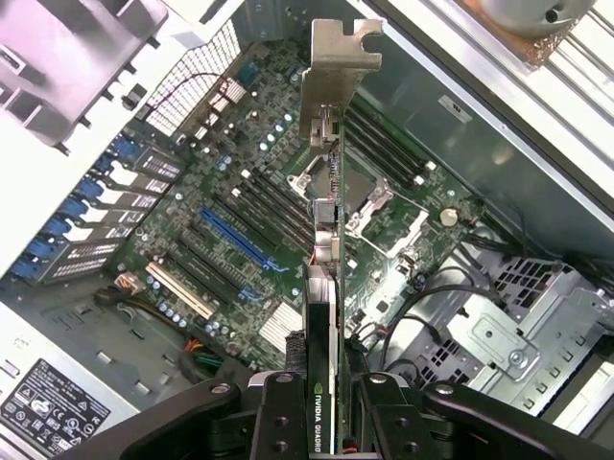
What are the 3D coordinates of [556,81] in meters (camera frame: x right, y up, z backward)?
(0.303, 0.184, -0.451)

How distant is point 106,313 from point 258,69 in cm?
29.3

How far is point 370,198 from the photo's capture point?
0.413 meters

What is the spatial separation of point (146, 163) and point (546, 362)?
401 millimetres

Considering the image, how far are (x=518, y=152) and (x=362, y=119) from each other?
17.9 cm

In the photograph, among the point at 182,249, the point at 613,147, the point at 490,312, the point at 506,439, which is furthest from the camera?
the point at 613,147

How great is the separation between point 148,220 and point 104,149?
0.161 metres

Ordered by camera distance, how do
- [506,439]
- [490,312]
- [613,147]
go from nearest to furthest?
[506,439] < [490,312] < [613,147]

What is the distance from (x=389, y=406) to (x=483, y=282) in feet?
1.268

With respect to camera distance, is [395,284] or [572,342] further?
[395,284]

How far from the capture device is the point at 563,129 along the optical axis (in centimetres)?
45.1

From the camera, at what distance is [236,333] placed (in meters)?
0.416

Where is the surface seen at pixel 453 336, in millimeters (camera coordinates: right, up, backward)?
(134, -94, -344)

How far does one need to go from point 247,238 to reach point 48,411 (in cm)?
22.6

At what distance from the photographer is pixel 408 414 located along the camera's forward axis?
0.299ft

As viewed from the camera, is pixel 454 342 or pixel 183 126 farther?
pixel 454 342

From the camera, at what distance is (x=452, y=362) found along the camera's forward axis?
39.2 cm

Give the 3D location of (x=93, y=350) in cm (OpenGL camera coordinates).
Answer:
(-16.7, -9.1, -29.3)

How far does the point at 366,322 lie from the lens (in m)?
0.421

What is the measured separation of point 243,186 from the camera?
0.407 m

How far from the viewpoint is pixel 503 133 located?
272mm

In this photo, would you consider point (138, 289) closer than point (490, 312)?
No

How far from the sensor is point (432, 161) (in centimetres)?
41.3
